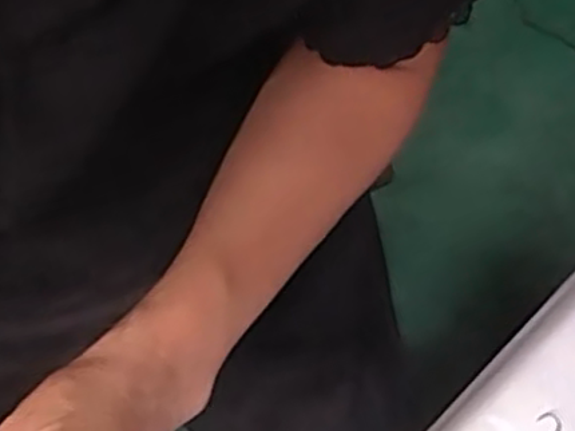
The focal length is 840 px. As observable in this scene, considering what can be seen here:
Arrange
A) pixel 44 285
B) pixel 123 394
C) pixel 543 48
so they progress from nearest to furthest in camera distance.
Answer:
pixel 123 394, pixel 44 285, pixel 543 48

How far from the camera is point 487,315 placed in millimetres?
1201

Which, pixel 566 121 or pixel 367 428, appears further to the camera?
pixel 566 121

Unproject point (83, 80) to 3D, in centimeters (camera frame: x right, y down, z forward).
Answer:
(-6.8, -4.5, 28.3)

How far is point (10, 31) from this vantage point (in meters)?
0.267

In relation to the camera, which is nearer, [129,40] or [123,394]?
[129,40]

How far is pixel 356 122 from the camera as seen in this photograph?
379 mm

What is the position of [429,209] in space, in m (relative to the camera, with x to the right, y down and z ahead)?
(0.233, -0.010, 1.375)

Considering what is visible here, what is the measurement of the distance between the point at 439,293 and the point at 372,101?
903 millimetres

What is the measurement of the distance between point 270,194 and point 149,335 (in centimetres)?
7.9

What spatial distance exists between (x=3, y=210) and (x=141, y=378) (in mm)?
89

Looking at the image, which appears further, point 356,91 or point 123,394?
point 356,91

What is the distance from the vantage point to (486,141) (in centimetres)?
143.1

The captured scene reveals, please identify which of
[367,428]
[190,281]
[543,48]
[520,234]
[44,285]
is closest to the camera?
[190,281]

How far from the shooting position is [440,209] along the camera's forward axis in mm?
1369

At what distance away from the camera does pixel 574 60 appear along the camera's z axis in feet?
4.688

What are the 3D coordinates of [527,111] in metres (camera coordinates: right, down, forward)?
(0.407, -0.175, 1.427)

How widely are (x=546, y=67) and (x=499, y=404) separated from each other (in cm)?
114.2

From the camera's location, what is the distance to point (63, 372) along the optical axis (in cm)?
30.7

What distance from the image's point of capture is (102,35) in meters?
0.266

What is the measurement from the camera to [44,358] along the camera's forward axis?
531mm

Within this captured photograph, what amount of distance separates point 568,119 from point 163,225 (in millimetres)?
1085

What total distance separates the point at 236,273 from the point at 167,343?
0.040 m
